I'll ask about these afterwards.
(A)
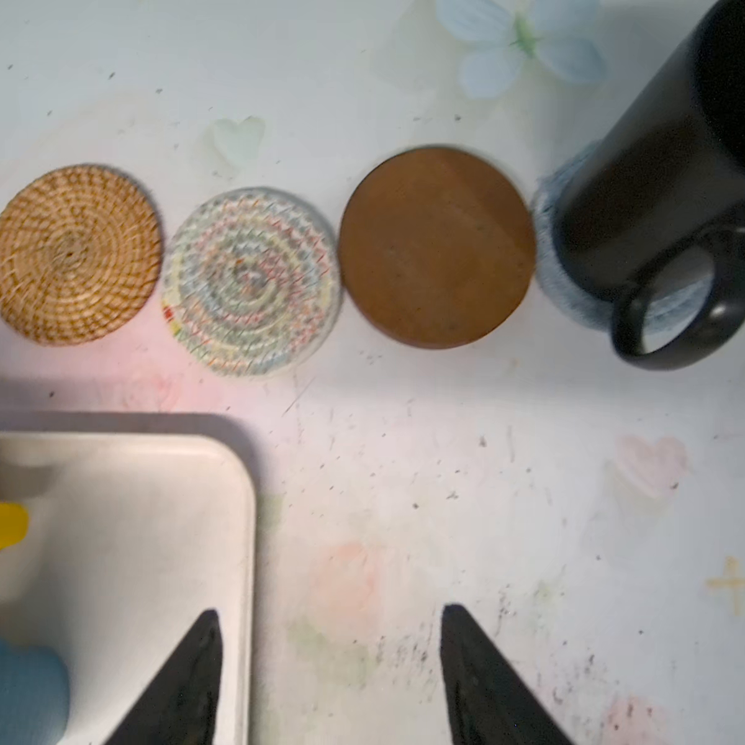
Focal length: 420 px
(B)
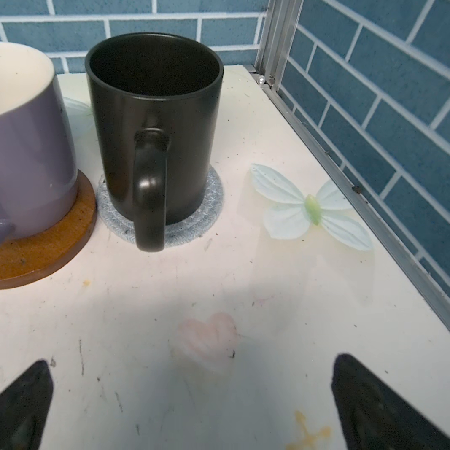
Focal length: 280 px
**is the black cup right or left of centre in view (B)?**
left

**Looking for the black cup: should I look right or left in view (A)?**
right

